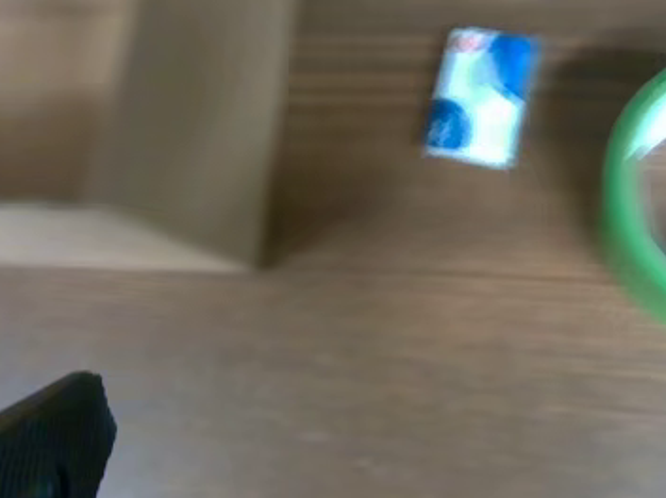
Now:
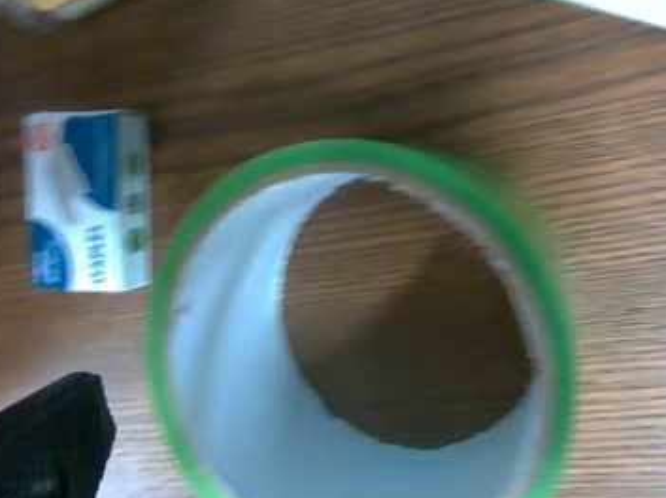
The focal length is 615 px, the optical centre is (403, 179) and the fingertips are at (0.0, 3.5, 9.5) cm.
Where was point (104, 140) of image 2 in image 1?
[525, 55]
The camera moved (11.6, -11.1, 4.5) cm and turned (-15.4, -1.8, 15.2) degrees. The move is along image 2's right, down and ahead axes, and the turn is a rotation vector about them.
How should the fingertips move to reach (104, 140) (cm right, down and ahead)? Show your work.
Same point in image 1: (525, 55)
Lens distortion: small
Corrected for the turn = (525, 55) rotated by (15.4, 1.8, -15.2) degrees = (495, -166)
Shift in x = 495 - 104 = 391 px
Pixels from centre = 495 - 403 = 92 px
Depth = (focal length * move right - pixels from centre * move ahead) / shift = (615 * 11.6 - 92 * 4.5) / 391 = (7134 - 414) / 391 = 6720 / 391 = 17.2 cm
Right of the camera = (x - centre x) * depth / focal length = (104 - 403) * 17.2 / 615 = -8.4 cm
Down from the camera = (y - centre y) * depth / focal length = (140 - 179) * 17.2 / 615 = -1.1 cm
Offset = (right, down, depth) - fingertips = (-8.4, -1.1, 17.2) - (0.0, 3.5, 9.5) = (-8.4, -4.6, 7.7) cm
Between the fingers? no
